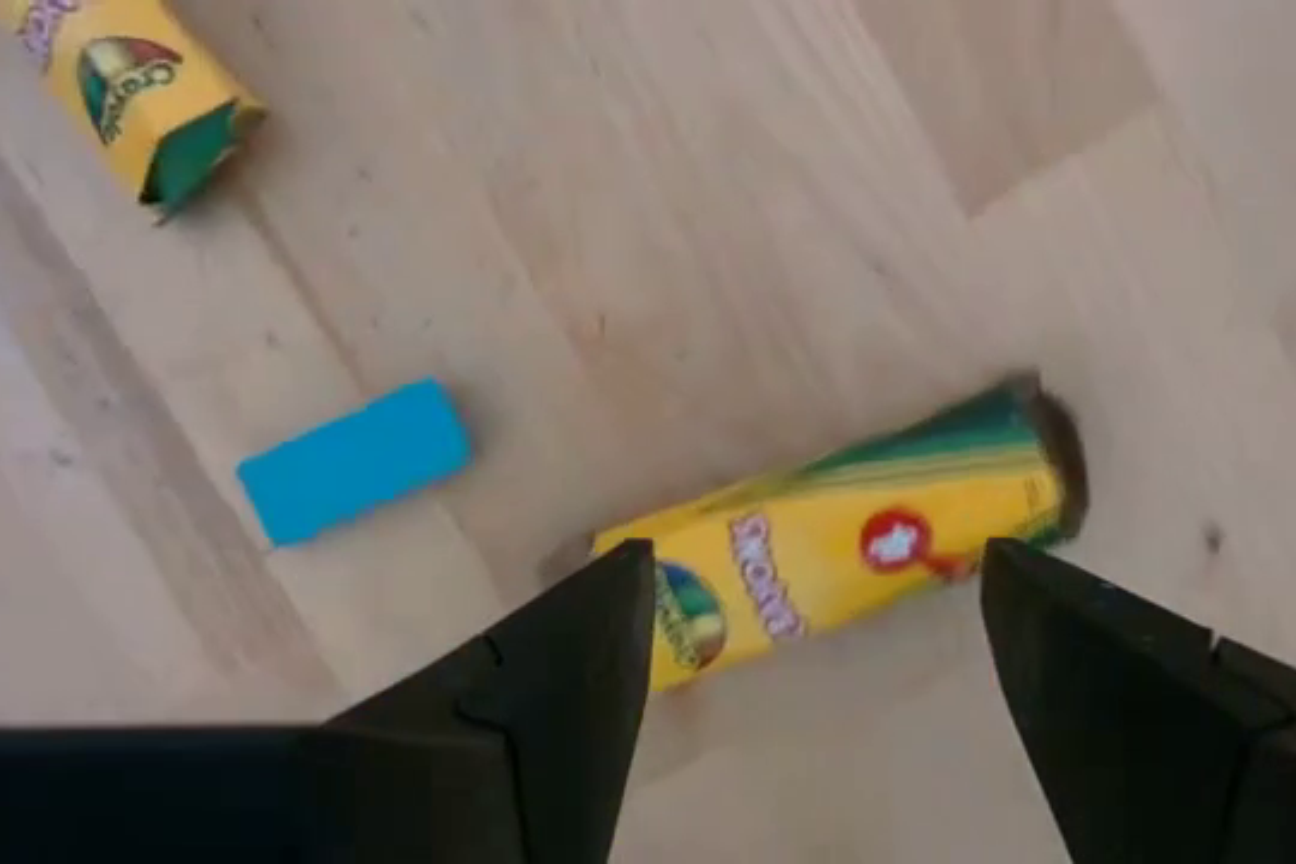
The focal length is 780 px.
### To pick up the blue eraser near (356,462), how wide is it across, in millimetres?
roughly 22 mm

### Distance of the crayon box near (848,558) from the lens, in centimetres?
Maybe 16.2 cm.

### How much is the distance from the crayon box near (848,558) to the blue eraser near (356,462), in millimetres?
Just about 112 mm.

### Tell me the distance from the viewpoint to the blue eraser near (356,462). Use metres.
0.175 m, roughly.

